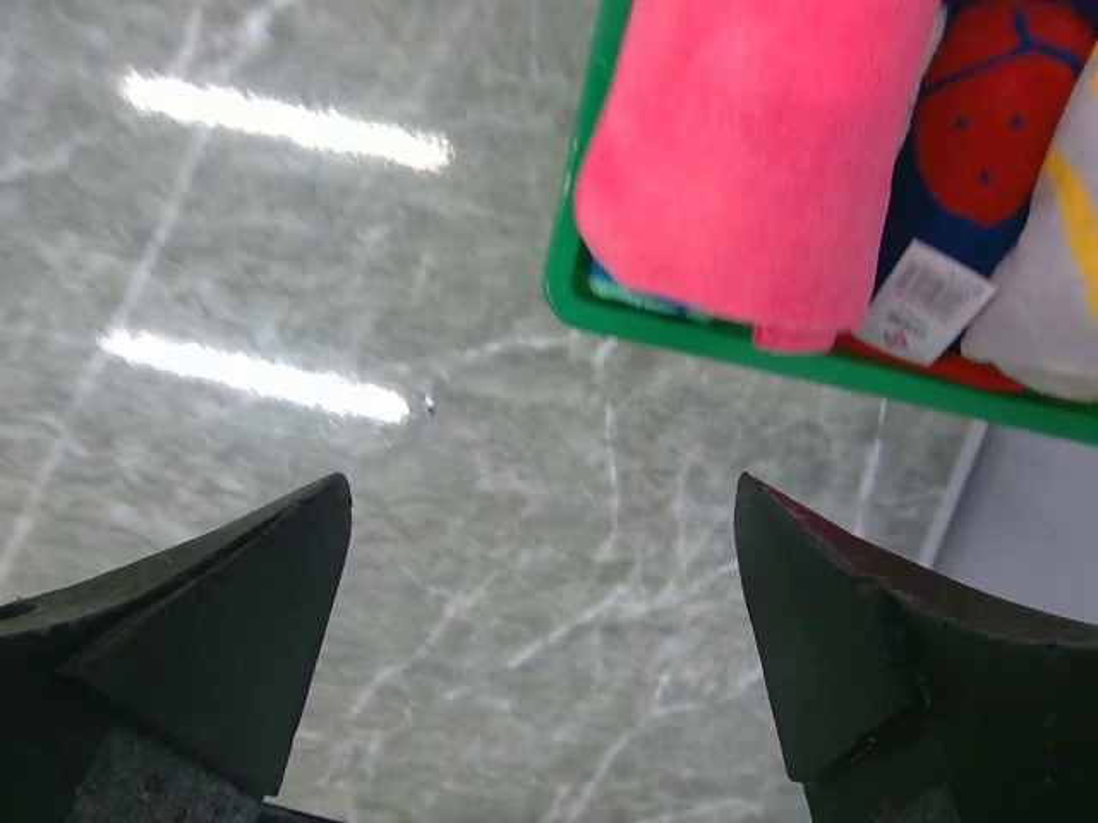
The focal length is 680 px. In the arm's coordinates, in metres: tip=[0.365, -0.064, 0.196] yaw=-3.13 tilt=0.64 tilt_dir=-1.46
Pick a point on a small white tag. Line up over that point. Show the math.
Small white tag: at (932, 295)
Going straight down, the gripper lands at: (586, 357)
Gap right in the picture ≈ 0.124 m
Gap up in the picture ≈ 0.036 m
Picture right, in the arm's axes = (cos(yaw), sin(yaw)) = (cos(-3.13), sin(-3.13)) = (-1.000, -0.012)
Picture up, in the arm's axes = (-sin(yaw), cos(yaw)) = (0.012, -1.000)
Move = gap right × picture right + gap up × picture up = 0.124 × (-1.000, -0.012) + 0.036 × (0.012, -1.000) = (-0.124, -0.037) m
Goal = tip + move = (0.365, -0.064) + (-0.124, -0.037) = (0.241, -0.101) m
Distance to move = √((-0.124)² + (-0.037)²) = 0.129 m
Lined up before the move (within 0.02 m)? 0.129 ≥ 0.02, so no
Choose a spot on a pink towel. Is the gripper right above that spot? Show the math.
Pink towel: at (738, 170)
Going straight down, the gripper lands at: (586, 357)
Gap right in the picture ≈ 0.050 m
Gap up in the picture ≈ 0.073 m
Picture right, in the arm's axes = (cos(yaw), sin(yaw)) = (cos(-3.13), sin(-3.13)) = (-1.000, -0.012)
Picture up, in the arm's axes = (-sin(yaw), cos(yaw)) = (0.012, -1.000)
Move = gap right × picture right + gap up × picture up = 0.050 × (-1.000, -0.012) + 0.073 × (0.012, -1.000) = (-0.049, -0.074) m
Goal = tip + move = (0.365, -0.064) + (-0.049, -0.074) = (0.316, -0.138) m
Distance to move = √((-0.049)² + (-0.074)²) = 0.089 m
Lined up (within 0.02 m)? 0.089 ≥ 0.02, so no
